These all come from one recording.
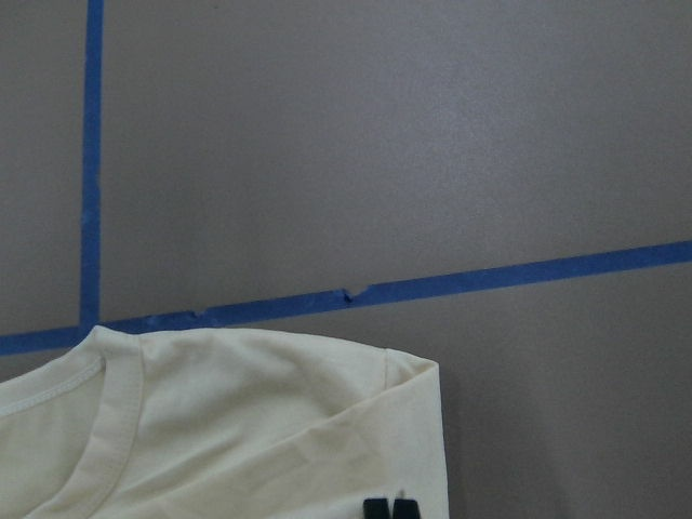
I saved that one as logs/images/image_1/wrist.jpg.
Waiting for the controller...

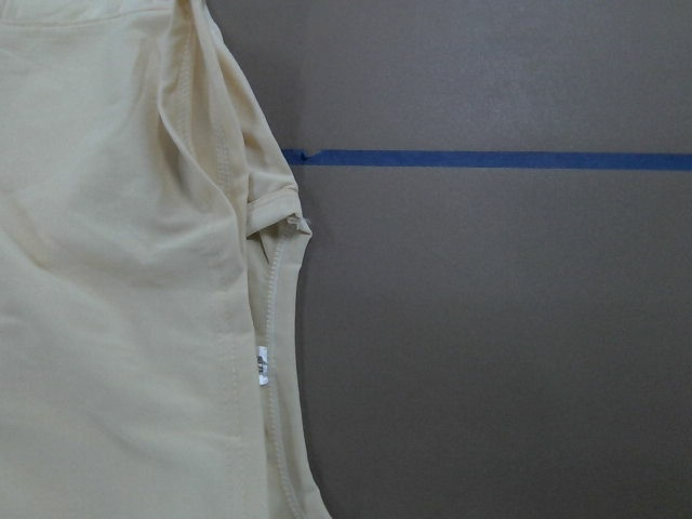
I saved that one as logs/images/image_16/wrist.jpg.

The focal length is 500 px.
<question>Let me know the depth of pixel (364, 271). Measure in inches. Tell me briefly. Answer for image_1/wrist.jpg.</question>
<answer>Somewhere near 9.6 inches.</answer>
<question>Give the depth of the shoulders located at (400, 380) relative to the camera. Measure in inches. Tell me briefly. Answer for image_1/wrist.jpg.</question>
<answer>Somewhere near 8.6 inches.</answer>
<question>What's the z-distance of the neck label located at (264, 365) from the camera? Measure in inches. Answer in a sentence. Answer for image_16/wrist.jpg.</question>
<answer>It's roughly 10.5 inches from the lens.</answer>
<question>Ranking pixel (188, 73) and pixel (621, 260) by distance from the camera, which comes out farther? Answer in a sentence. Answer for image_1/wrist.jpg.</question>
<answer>That would be pixel (188, 73).</answer>
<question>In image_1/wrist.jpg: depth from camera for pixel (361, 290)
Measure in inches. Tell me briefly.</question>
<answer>Approximately 9.5 inches.</answer>
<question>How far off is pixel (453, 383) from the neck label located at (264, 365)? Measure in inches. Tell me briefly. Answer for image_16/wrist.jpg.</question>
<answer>Looks like 4.0 inches.</answer>
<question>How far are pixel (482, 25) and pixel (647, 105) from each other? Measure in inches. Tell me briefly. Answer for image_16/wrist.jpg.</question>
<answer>Somewhere around 4.3 inches.</answer>
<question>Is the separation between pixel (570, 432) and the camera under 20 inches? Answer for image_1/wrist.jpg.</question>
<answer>Yep</answer>
